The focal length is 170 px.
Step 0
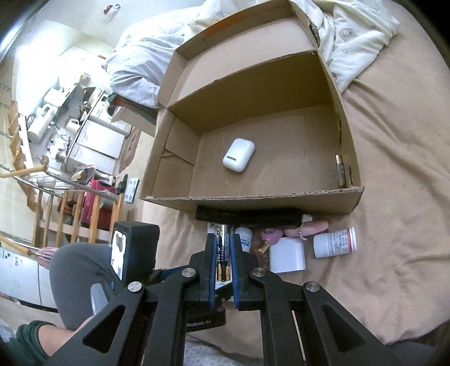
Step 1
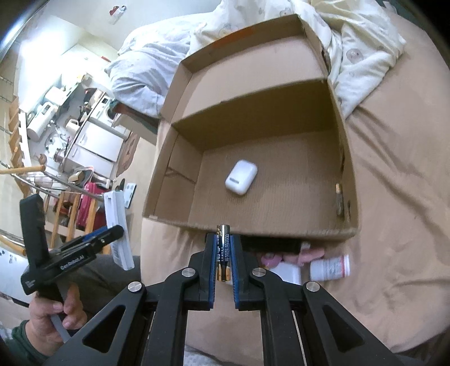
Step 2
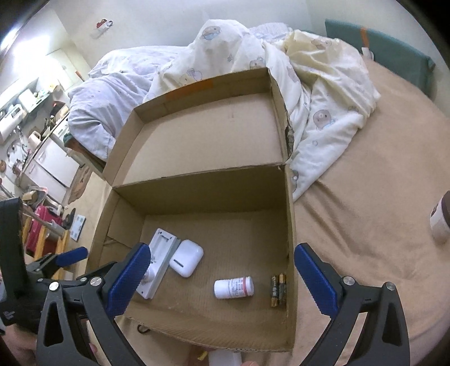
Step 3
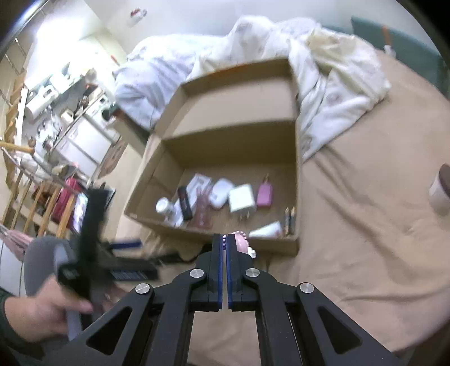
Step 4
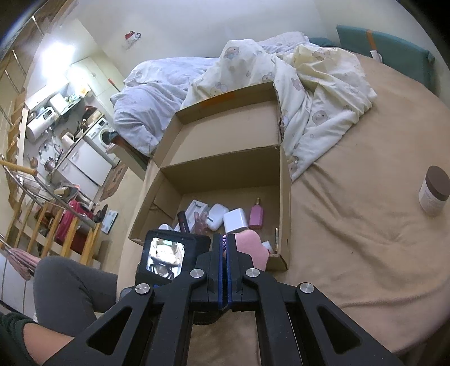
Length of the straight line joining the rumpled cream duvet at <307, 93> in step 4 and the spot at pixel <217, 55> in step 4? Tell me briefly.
Best guess: 138.2 centimetres.
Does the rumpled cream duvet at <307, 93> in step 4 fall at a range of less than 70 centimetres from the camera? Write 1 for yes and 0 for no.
1
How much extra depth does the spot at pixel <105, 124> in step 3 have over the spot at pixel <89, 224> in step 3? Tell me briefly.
Looks like 206.9 centimetres.
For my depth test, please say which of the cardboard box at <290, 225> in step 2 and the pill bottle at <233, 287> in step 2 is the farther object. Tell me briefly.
It's the pill bottle.
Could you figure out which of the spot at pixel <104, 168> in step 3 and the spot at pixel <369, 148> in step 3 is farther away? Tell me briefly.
It's the spot at pixel <104, 168> in step 3.
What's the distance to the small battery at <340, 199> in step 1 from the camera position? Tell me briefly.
The depth is 18.7 centimetres.
